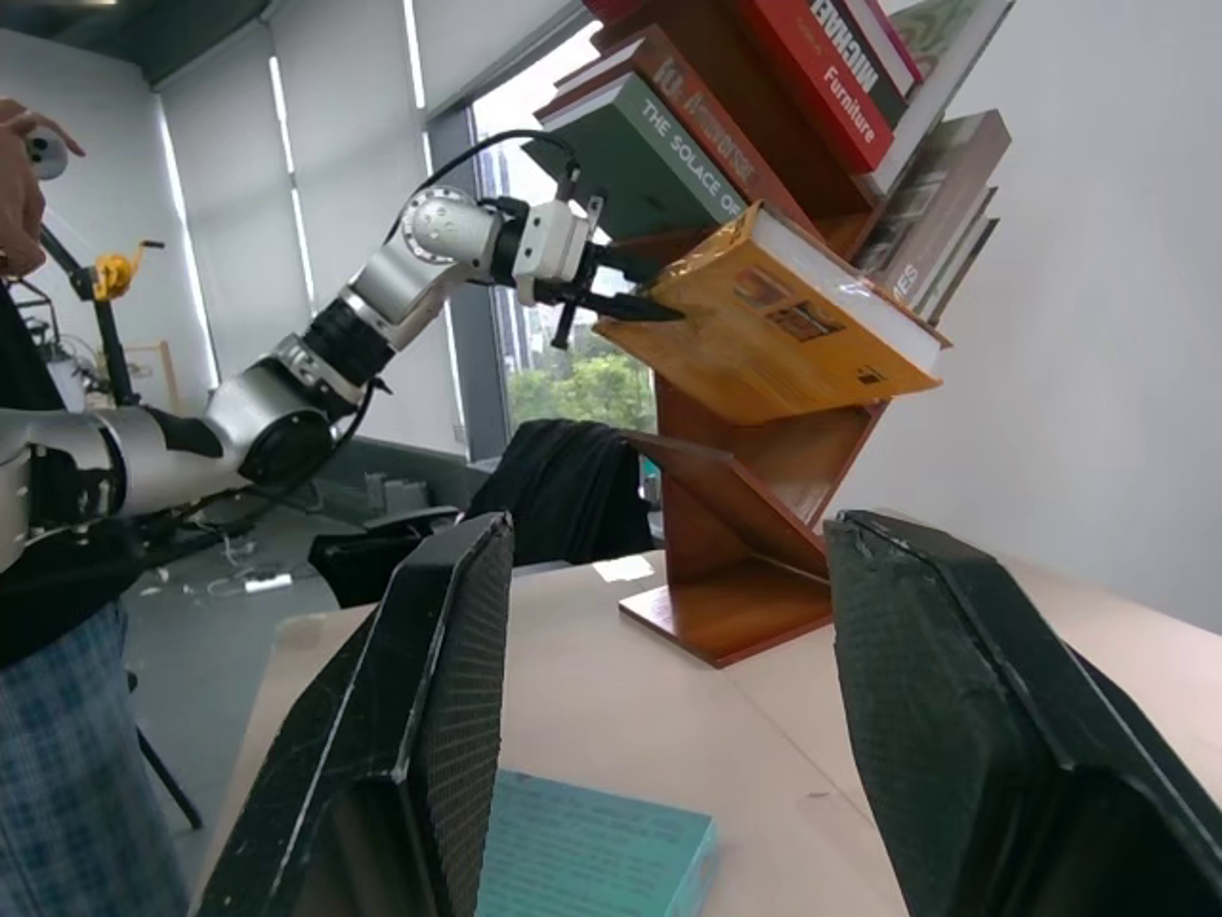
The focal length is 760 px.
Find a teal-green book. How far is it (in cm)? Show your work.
Pixel: (638, 157)
Edges: (578, 102), (686, 228)
Size in pixels = sqrt((686 - 578)^2 + (228 - 102)^2) = 166 px
Physical size ≈ 12.1 cm
Depth = focal length * physical size / size in pixels = 760 * 12.1 / 166 = 55.4 cm
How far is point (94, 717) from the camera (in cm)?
74.0
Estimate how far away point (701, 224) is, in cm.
56.9
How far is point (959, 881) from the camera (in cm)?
6.4
